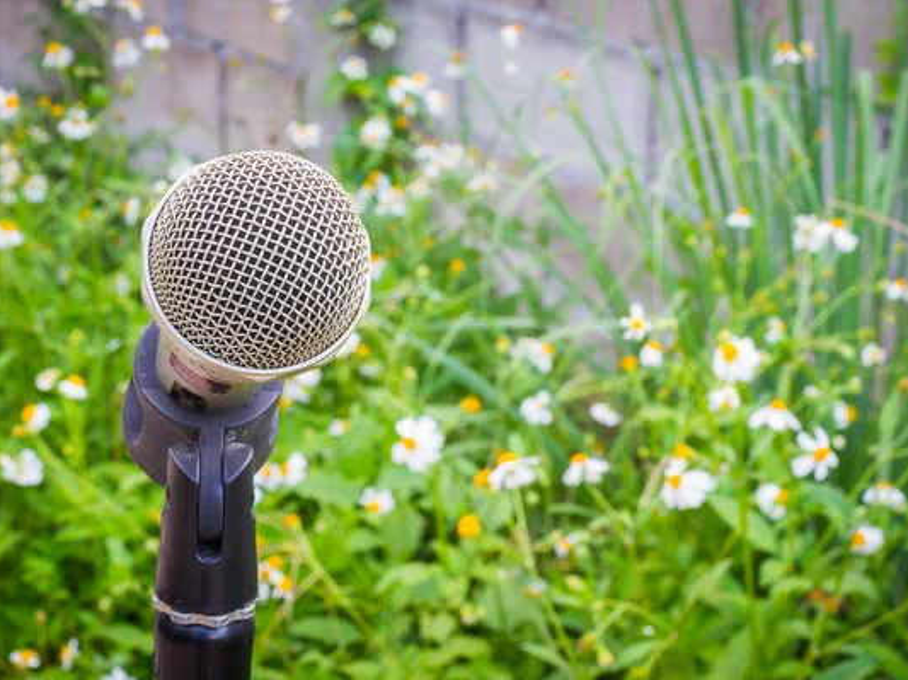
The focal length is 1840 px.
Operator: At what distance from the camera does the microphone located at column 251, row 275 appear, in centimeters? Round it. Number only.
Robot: 39
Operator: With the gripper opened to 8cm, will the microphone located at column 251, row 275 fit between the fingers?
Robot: Yes.
